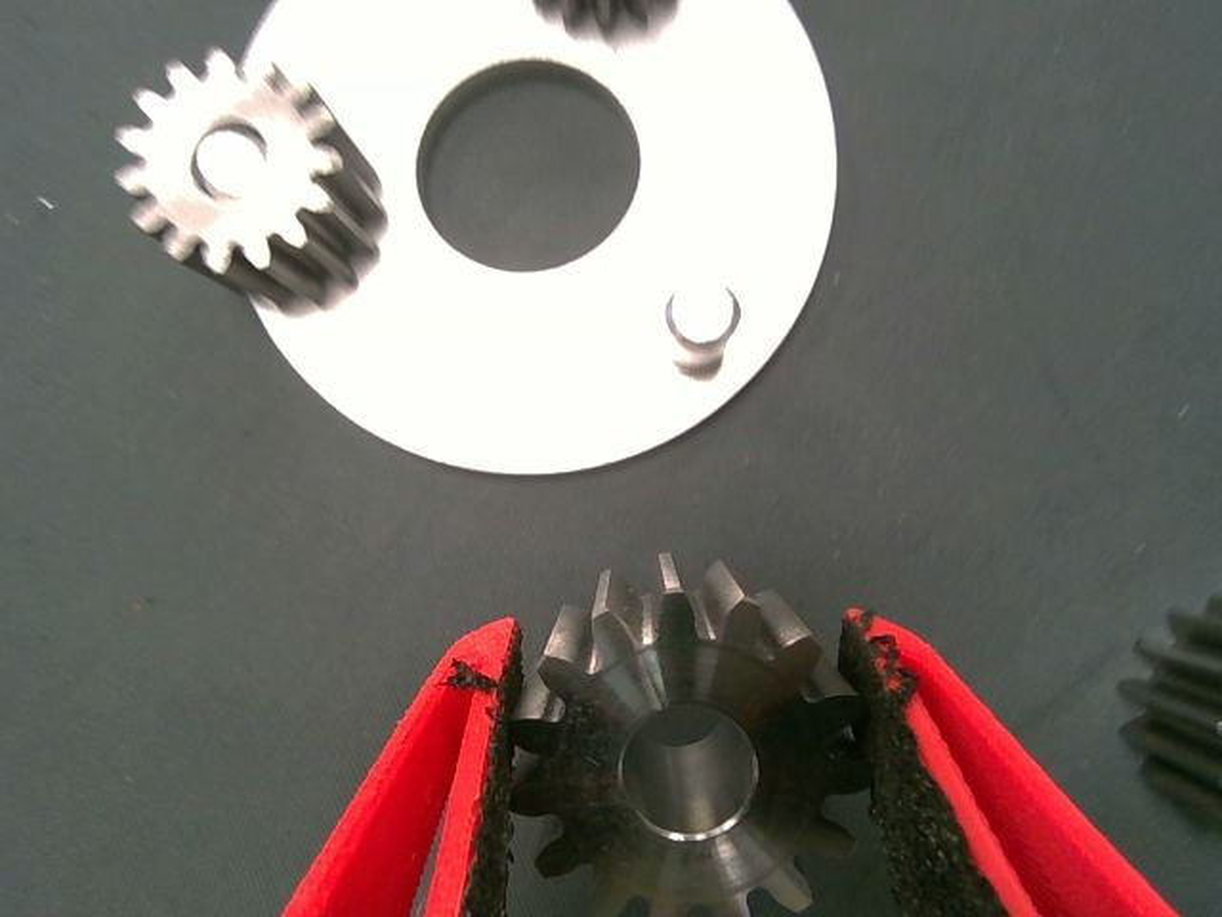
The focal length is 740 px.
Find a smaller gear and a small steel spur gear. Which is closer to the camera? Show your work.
Smaller gear: at (249, 180), depth ≈ 14.0 cm
Small steel spur gear: at (697, 810), depth ≈ 8.3 cm
Depths: 8.3 < 14.0
Closer: small steel spur gear
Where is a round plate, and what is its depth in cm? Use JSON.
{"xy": [478, 367], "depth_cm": 16.4}
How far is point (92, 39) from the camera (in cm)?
17.6
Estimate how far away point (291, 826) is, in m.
0.16
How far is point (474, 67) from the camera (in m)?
0.17
